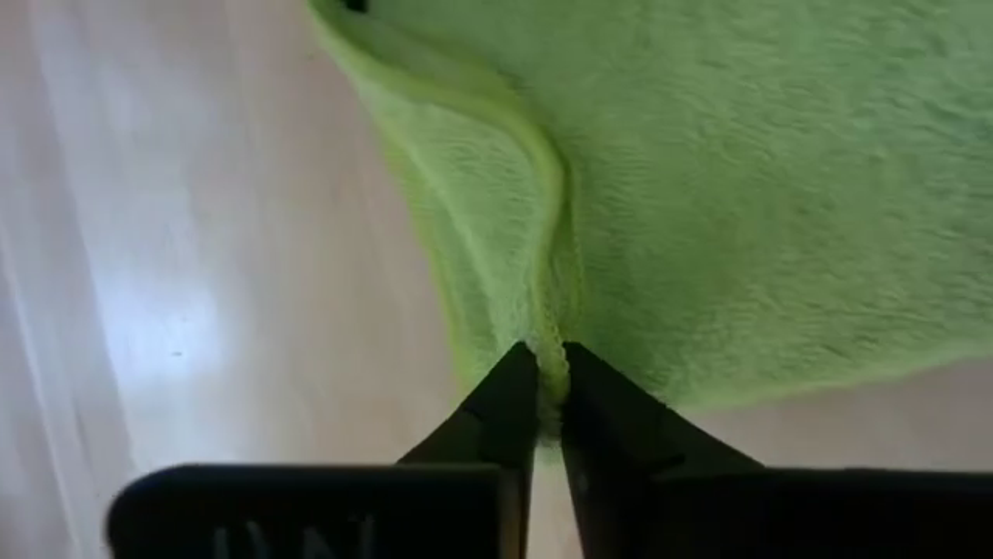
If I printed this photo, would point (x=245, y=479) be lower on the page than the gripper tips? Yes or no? Yes.
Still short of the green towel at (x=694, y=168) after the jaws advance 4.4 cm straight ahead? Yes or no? No.
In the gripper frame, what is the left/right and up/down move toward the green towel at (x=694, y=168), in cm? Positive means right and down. 3.5, -4.1
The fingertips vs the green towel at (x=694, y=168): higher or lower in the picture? Lower.
